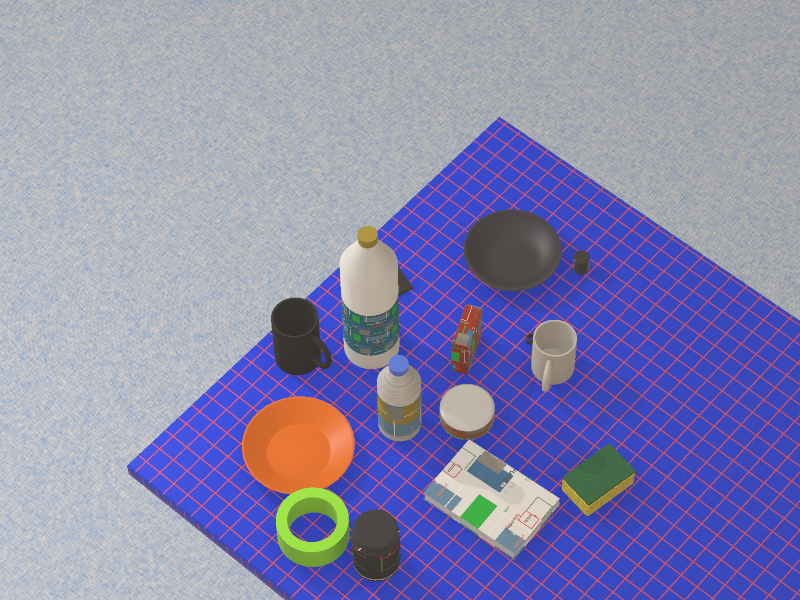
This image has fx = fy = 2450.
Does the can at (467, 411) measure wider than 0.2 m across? no
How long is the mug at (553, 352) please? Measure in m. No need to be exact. 0.1 m
